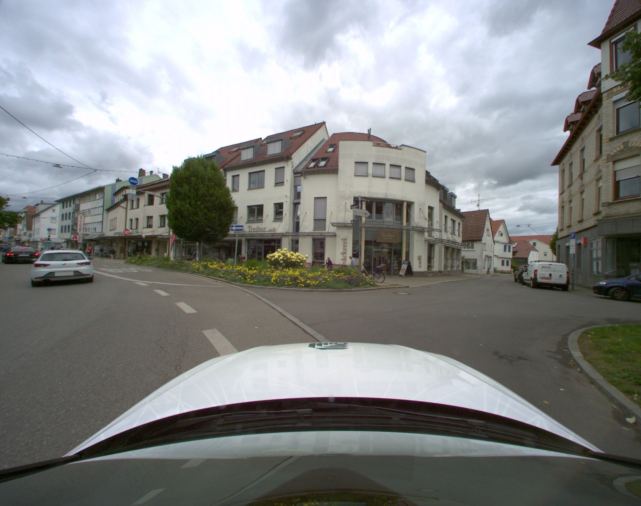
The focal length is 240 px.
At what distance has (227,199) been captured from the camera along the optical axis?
18300 millimetres

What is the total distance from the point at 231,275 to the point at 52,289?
606 centimetres

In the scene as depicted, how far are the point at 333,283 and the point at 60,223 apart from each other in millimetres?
73796

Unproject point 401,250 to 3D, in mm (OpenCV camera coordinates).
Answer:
(6457, -126, 20309)

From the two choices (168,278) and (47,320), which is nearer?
(47,320)

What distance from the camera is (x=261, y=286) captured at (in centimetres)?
977

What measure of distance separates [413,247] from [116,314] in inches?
757

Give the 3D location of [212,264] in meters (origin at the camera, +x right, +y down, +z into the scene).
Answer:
(-7.25, 0.83, 15.47)

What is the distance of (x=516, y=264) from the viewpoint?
49390 mm

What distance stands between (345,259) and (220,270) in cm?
931

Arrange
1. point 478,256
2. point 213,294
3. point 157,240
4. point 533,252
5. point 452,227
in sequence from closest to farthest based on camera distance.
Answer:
point 213,294 → point 452,227 → point 157,240 → point 478,256 → point 533,252

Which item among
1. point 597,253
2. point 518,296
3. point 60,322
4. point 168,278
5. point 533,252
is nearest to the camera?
point 60,322

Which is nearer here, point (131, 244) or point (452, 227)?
point (452, 227)

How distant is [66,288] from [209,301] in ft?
21.0

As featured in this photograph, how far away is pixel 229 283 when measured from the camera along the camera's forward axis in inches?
429

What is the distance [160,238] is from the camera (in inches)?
1168

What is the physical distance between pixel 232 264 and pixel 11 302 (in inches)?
325

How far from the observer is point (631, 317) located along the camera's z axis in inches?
272

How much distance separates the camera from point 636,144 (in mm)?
2577

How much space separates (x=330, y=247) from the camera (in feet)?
64.2

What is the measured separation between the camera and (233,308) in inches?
246

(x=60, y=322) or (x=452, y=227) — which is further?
(x=452, y=227)

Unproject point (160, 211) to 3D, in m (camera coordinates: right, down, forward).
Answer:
(-20.49, -4.92, 29.79)
